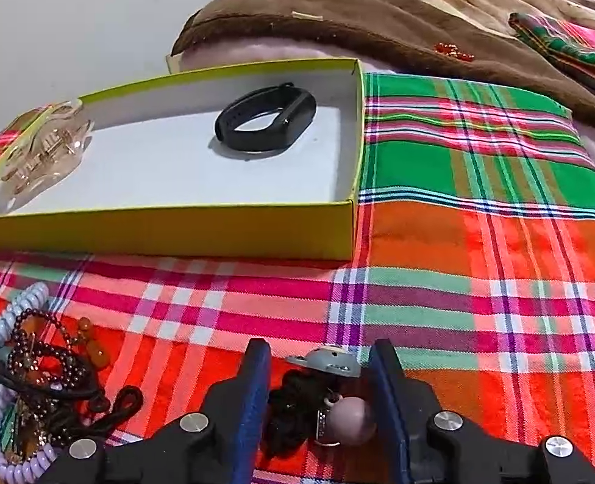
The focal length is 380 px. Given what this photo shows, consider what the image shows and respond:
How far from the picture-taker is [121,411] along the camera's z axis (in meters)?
0.117

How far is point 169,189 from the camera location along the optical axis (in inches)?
8.09

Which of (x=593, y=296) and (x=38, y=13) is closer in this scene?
(x=593, y=296)

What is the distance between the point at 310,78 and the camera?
0.796ft

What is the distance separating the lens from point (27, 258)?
186mm

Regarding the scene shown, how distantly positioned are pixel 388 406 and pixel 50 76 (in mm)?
1067

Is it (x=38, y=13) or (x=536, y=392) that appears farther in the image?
(x=38, y=13)

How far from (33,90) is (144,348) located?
0.965 metres

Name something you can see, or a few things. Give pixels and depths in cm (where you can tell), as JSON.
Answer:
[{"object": "lilac spiral", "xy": [14, 450]}, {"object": "box", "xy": [161, 227], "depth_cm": 15.7}, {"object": "brown blanket", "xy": [441, 11], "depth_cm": 46.8}, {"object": "mauve ball", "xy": [349, 421], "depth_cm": 10.0}]

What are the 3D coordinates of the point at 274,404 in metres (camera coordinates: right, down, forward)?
(-0.008, 0.051, 0.111)

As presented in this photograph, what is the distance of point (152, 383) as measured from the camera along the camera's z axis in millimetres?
129

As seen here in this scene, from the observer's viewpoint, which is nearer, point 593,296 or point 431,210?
point 593,296

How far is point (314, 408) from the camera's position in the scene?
0.108 metres

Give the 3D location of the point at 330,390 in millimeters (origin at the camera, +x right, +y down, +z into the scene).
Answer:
(10, 47, 112)

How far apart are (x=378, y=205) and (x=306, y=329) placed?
0.073m

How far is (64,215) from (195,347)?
0.095m

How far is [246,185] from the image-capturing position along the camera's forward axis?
0.198m

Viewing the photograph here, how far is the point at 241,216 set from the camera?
14.6 centimetres
